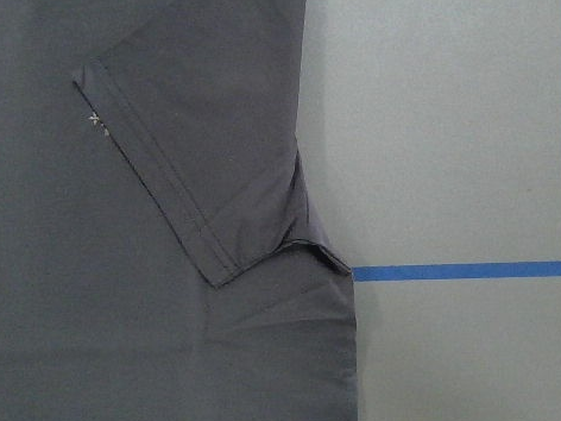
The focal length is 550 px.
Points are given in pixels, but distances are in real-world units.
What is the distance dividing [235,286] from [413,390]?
5.41 inches

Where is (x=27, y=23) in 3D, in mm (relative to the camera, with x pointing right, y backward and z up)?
(-171, -376, 127)

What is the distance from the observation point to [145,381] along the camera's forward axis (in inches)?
14.78

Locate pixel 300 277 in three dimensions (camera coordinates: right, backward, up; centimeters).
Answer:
(1.3, -36.5, -4.5)

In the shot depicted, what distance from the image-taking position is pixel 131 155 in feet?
1.22

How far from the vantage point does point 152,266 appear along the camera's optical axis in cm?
37.4

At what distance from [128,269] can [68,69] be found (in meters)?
0.14

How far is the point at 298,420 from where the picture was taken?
0.37m

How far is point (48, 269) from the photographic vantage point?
0.38 meters

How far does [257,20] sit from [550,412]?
322mm

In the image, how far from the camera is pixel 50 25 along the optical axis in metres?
0.38

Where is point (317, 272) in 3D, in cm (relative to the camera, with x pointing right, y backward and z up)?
(2.5, -36.3, -4.1)

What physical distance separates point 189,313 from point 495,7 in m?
0.28

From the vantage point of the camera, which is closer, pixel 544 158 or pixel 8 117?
pixel 544 158

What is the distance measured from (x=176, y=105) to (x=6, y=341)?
0.658 feet

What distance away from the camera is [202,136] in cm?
36.8

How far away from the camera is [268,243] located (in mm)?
363

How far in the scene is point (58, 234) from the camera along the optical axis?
0.38 metres

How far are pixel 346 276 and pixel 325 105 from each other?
4.50 inches
